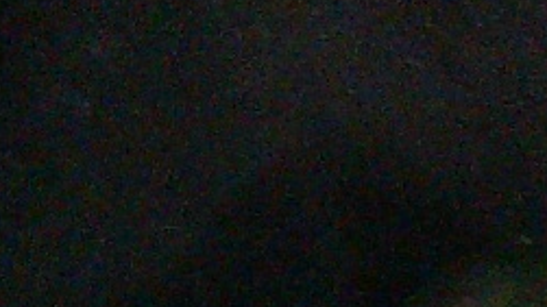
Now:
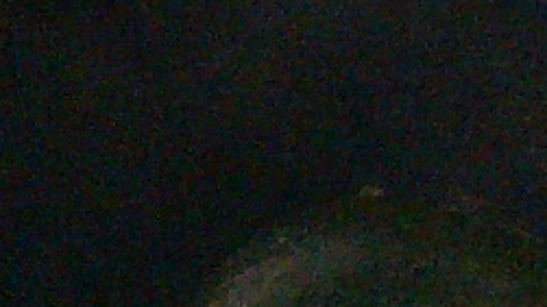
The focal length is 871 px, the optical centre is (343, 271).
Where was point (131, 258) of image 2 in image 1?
out of view
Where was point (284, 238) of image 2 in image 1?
moved
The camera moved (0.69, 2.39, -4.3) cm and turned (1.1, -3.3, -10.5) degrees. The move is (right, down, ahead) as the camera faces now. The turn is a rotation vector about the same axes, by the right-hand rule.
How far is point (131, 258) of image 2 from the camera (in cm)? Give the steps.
Same point in image 1: out of view, so can't triangulate
Depth ~ 22.0 cm
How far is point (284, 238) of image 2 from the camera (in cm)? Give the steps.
Same point in image 1: it moved, so can't triangulate
Depth ~ 7.4 cm
